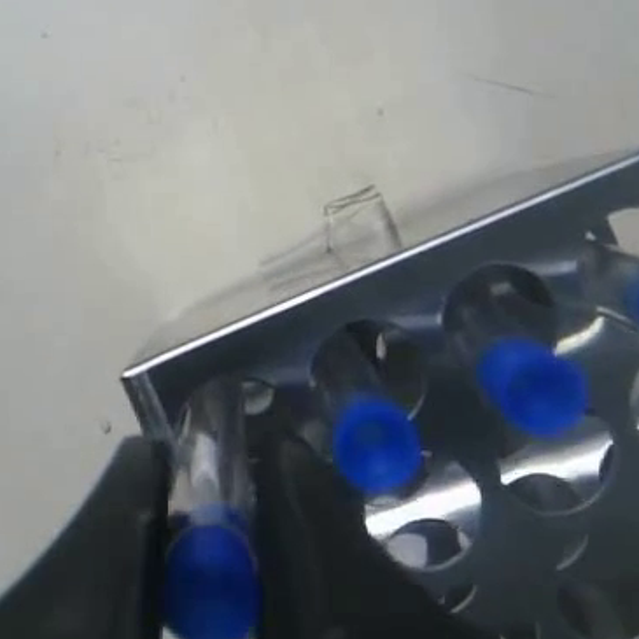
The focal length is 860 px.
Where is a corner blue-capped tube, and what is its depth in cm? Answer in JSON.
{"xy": [373, 440], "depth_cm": 12.1}
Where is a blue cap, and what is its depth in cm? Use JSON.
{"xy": [533, 387], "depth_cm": 11.9}
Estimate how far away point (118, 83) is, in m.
0.241
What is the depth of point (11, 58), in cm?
24.1
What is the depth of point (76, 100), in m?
0.241
